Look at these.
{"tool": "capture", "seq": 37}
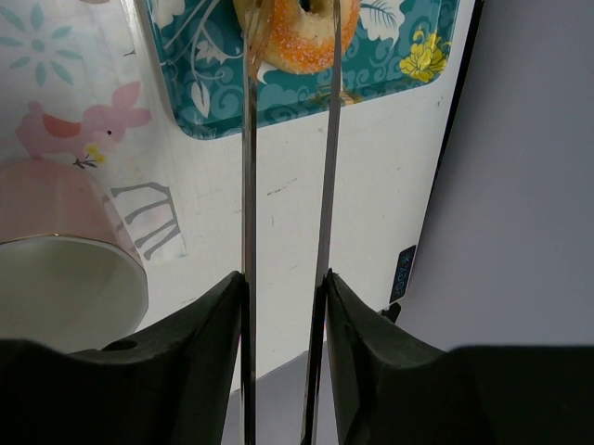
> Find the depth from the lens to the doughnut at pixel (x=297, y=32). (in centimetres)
I'd say 23.1 cm.
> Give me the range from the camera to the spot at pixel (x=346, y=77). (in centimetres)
The spot at pixel (x=346, y=77) sits about 30.9 cm away.
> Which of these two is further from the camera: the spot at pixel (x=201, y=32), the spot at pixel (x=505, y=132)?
My answer is the spot at pixel (x=505, y=132).
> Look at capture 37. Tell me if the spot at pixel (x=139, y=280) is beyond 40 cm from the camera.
No.
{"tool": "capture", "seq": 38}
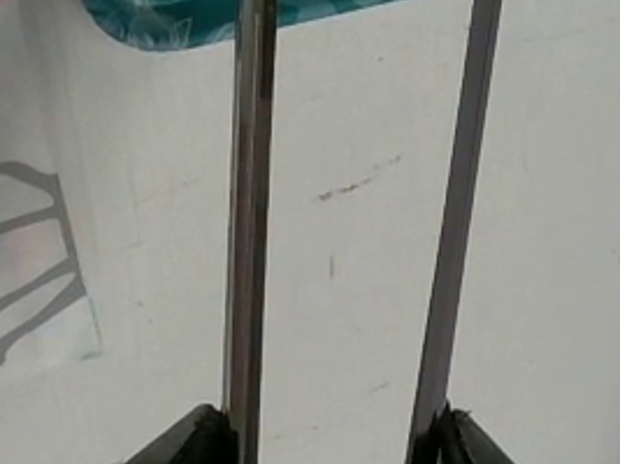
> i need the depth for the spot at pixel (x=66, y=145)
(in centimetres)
The spot at pixel (x=66, y=145) sits about 26.0 cm away.
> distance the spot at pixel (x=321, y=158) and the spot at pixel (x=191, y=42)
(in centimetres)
My estimate is 7.5 cm.
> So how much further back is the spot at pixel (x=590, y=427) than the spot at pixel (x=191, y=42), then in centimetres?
The gap is 24.9 cm.
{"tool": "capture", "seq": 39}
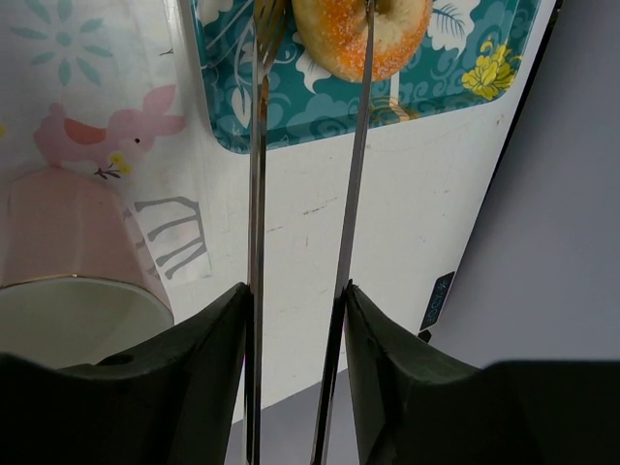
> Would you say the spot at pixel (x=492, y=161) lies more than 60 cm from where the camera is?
No.
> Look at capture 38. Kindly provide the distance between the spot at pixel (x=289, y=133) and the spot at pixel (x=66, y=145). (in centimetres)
roughly 7.1 cm
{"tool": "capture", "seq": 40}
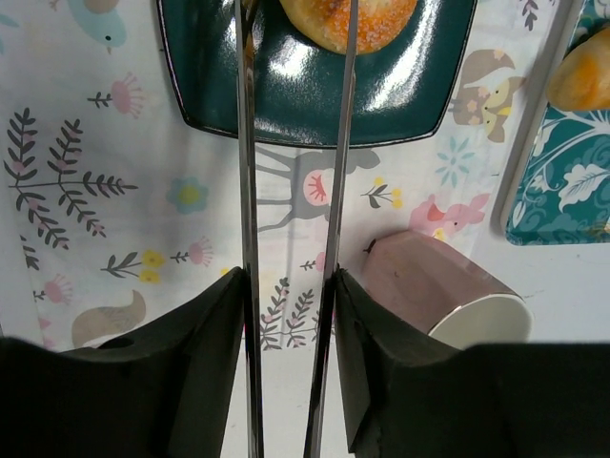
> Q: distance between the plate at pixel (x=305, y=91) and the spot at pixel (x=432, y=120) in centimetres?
I get 9.0 cm.
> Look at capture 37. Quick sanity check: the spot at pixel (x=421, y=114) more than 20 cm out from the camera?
Yes.
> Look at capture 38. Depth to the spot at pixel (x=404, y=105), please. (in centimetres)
The camera is 31.0 cm from the spot at pixel (x=404, y=105).
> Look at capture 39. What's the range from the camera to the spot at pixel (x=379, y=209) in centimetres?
Close to 36.0 cm.
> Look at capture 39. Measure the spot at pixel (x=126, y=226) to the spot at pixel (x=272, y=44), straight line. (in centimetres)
Approximately 13.2 cm.
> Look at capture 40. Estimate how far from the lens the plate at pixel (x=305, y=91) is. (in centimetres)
22.5 cm.
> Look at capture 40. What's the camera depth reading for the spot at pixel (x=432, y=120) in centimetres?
I'd say 25.1 cm.
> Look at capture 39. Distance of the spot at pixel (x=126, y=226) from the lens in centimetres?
Somewhere near 18.5 cm.
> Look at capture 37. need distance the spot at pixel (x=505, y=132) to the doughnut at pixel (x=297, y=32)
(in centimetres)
Somewhere around 27.4 cm.
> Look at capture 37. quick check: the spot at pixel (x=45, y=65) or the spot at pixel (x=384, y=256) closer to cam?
It looks like the spot at pixel (x=45, y=65) is nearer.
